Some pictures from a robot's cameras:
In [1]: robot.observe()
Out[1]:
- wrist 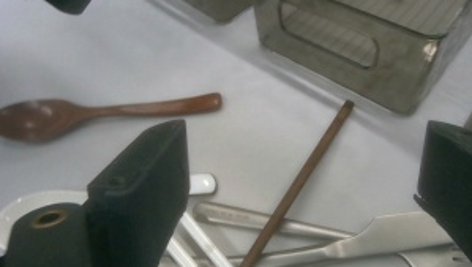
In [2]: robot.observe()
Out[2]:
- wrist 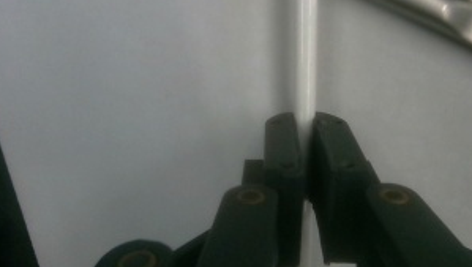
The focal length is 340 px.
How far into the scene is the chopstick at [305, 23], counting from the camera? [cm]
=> approximately 10.5 cm
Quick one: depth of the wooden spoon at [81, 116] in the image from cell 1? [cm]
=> approximately 28.4 cm
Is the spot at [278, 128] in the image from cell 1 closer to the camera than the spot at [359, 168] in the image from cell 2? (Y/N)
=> N
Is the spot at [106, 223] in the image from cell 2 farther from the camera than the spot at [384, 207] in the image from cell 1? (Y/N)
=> N
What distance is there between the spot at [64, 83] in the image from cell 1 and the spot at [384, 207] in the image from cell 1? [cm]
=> approximately 29.0 cm
